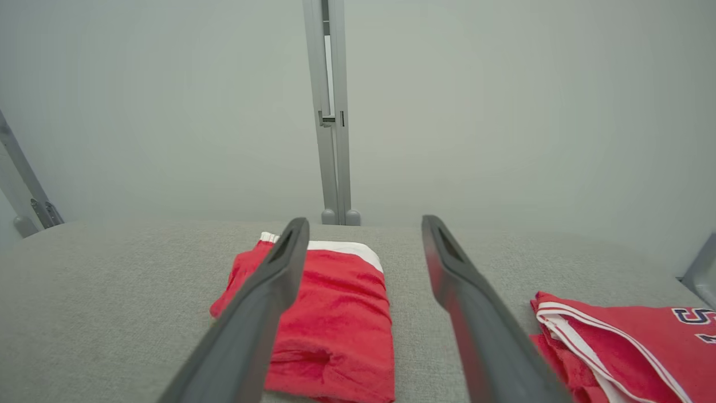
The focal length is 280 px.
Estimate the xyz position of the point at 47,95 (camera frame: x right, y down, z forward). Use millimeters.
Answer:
(-876, -300, 736)

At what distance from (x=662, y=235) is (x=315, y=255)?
89.9cm

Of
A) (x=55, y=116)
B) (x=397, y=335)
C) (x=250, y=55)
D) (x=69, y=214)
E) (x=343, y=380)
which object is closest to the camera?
(x=343, y=380)

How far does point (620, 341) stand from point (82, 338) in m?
0.51

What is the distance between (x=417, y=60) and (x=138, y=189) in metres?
0.87

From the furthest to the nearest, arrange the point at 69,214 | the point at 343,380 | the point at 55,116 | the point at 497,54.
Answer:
1. the point at 69,214
2. the point at 55,116
3. the point at 497,54
4. the point at 343,380

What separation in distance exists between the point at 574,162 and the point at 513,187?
13.7cm

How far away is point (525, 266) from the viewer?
1.214ft

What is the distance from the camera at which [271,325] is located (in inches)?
2.89

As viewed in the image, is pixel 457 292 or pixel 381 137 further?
pixel 381 137

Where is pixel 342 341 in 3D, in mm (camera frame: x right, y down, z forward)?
(-13, 114, 228)

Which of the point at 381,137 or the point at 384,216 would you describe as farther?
the point at 384,216

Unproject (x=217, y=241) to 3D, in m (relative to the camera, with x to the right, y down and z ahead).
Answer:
(-0.216, 0.062, 0.431)

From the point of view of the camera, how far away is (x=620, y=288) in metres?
0.33

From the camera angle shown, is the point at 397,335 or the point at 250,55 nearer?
the point at 397,335

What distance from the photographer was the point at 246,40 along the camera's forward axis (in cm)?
61.5

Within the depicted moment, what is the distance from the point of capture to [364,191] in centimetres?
74.7

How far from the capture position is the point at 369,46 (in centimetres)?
59.2

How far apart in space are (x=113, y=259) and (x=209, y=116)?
0.44 m

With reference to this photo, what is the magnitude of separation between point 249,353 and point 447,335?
25.9cm

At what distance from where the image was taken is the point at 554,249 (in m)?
0.41

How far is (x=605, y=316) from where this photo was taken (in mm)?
263

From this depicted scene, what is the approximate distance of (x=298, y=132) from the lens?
2.282ft
